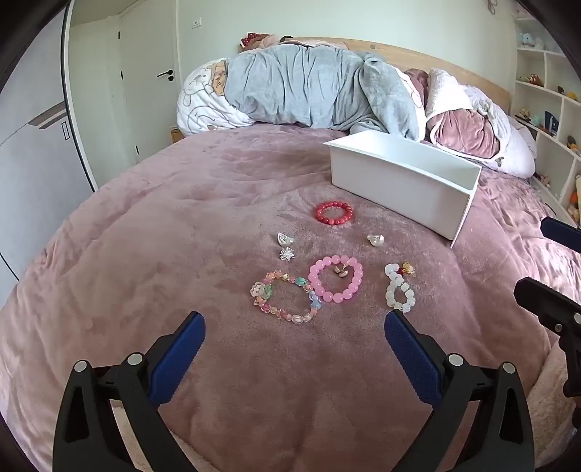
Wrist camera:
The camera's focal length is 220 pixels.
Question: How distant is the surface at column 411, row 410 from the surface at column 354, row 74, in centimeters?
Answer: about 100.8 centimeters

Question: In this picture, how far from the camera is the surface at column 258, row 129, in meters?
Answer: about 0.832 meters

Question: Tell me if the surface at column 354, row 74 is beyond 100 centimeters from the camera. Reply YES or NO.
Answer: NO

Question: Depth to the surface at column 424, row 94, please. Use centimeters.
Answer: about 66.3 centimeters

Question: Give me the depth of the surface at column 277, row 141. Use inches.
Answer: about 28.2 inches

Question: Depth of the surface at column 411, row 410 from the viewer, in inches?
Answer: about 5.9 inches

